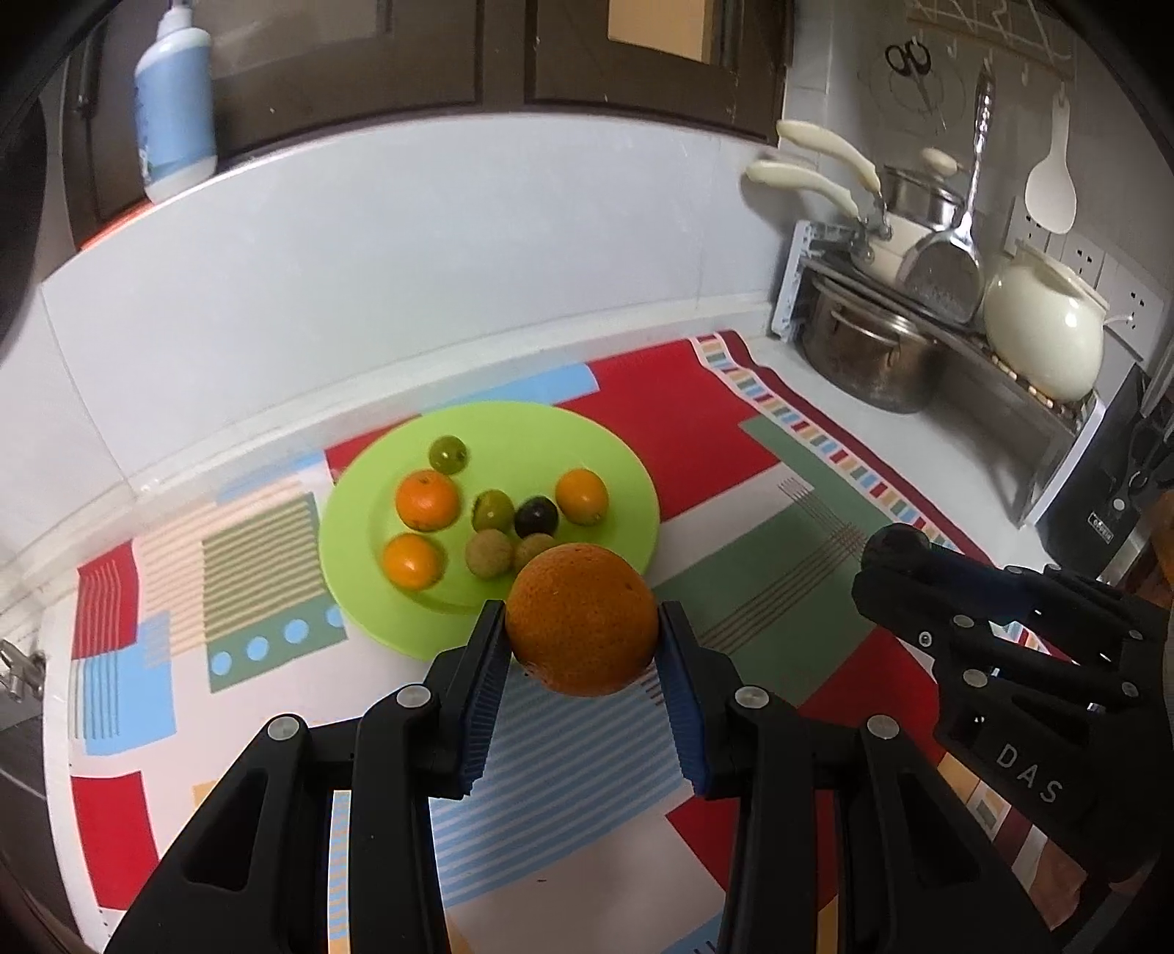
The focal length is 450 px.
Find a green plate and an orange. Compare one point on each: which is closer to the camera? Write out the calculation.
Green plate: at (519, 445), depth ≈ 33.1 cm
Orange: at (580, 614), depth ≈ 9.4 cm
Comparison: 9.4 < 33.1
Answer: orange
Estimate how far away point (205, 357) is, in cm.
22.4
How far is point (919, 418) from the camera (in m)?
0.42
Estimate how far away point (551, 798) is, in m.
0.17
